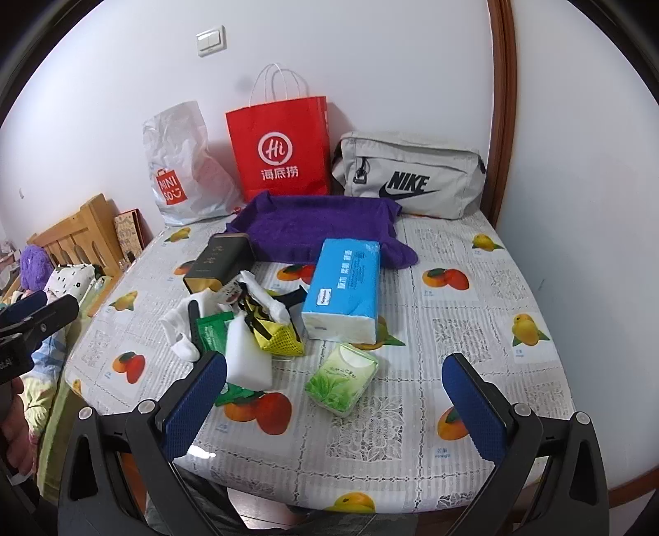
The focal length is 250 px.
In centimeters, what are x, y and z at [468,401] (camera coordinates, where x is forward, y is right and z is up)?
(7.8, 5.0, -4.6)

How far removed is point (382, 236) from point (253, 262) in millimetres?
241

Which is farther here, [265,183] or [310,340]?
[265,183]

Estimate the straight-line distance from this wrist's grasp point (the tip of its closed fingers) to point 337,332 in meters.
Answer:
0.186

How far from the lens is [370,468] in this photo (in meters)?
0.202

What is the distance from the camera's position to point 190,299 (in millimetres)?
336

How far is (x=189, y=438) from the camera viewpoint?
0.066 metres

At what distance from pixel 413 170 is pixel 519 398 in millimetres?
487

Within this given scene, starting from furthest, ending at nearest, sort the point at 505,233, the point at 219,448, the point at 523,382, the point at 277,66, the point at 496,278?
the point at 505,233 > the point at 277,66 > the point at 496,278 > the point at 523,382 > the point at 219,448

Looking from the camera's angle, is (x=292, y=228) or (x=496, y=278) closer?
(x=496, y=278)

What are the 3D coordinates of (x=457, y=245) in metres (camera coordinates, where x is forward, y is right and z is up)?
(0.470, 0.250, 0.072)

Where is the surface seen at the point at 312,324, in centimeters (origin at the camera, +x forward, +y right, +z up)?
(30.7, -2.7, -5.4)

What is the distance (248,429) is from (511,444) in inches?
10.60

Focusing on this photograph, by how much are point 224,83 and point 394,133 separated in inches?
19.49

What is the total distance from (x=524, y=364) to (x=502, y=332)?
2.44 inches

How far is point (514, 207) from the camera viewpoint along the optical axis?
22.49 inches

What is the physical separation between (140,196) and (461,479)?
1.171 m

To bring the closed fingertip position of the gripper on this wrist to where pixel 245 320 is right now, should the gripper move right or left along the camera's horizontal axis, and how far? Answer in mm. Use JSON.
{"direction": "left", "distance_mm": 106}

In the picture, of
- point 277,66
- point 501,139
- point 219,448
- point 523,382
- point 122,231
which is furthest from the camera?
point 122,231

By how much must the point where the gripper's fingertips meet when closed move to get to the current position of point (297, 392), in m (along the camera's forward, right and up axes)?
(0.146, -0.045, -0.094)

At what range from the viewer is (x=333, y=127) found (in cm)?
60.1

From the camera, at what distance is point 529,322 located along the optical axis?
0.311 m

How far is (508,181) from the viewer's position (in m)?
0.581

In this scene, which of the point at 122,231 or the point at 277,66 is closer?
the point at 277,66

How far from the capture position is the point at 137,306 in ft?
1.282

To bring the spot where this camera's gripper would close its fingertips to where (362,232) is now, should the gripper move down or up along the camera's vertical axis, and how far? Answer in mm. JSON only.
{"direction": "up", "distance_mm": 135}

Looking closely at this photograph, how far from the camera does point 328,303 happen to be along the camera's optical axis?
30.0 cm
